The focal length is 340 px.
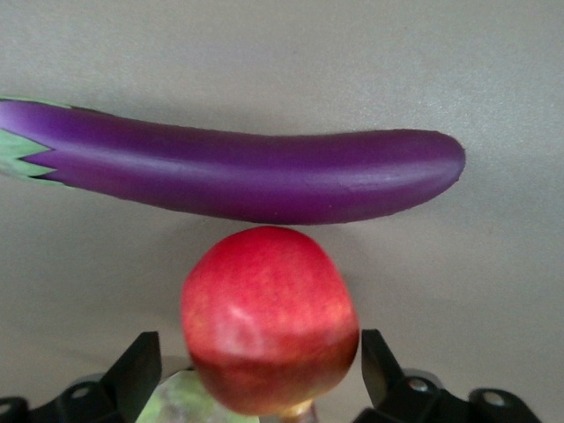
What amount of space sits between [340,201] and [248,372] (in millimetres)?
78

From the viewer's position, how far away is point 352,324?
0.140 meters

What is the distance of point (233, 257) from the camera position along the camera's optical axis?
5.43 inches

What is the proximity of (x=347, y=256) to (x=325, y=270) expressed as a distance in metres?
0.047

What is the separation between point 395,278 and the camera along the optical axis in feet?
0.622

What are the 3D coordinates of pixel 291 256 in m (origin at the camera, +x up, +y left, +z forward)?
(-0.018, -0.003, 0.140)

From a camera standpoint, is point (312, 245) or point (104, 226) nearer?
point (312, 245)

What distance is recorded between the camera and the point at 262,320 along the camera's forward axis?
124 mm

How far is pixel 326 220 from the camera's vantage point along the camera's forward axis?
6.21 inches

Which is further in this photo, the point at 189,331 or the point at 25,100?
the point at 25,100

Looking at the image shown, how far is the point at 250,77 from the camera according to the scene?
0.165 m

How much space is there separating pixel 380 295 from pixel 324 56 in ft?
0.426

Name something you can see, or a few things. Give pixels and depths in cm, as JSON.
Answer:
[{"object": "pomegranate", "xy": [269, 317], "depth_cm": 12.4}]

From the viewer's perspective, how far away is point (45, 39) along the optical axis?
0.162 m

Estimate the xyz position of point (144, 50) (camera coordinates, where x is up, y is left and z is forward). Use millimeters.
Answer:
(78, 67, 163)

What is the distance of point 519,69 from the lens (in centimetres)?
16.3

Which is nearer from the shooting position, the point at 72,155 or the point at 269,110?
the point at 72,155

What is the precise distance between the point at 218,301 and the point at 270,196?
0.049 m
